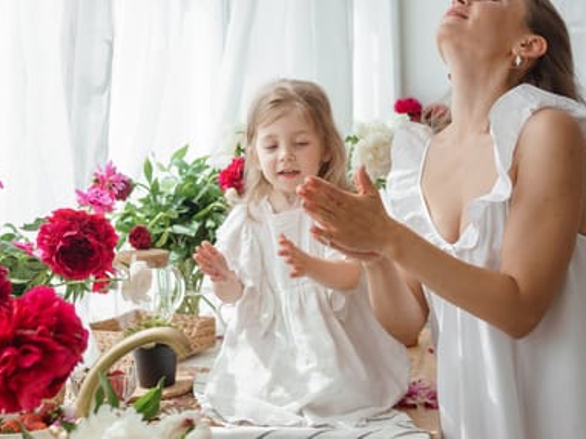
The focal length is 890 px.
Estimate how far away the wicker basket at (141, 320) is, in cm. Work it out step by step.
Edge pixels: (91, 331), (217, 333)
Real size ≈ 23.1 cm
Size in the image = √((217 − 91)² + (333 − 331)²) = 126 px
Depth = focal length × real size / size in the image = 890 × 23.1 / 126 = 163.2 cm
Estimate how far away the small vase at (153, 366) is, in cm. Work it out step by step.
Edge pixels: (154, 343), (154, 387)
Real size ≈ 7.5 cm
Size in the image = 387 − 343 = 44 px
Depth = focal length × real size / size in the image = 890 × 7.5 / 44 = 151.7 cm
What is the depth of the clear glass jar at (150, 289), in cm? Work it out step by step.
Edge pixels: (157, 248), (158, 318)
Real size ≈ 11.1 cm
Size in the image = √((158 − 157)² + (318 − 248)²) = 70 px
Depth = focal length × real size / size in the image = 890 × 11.1 / 70 = 141.1 cm
